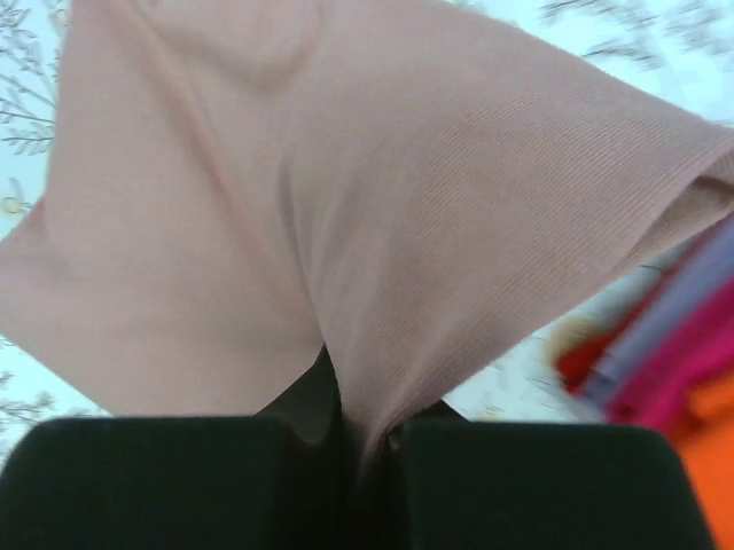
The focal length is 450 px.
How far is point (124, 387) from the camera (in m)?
0.231
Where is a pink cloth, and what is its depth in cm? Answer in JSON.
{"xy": [696, 352], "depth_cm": 19.5}
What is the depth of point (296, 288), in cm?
21.3
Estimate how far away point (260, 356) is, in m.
0.226
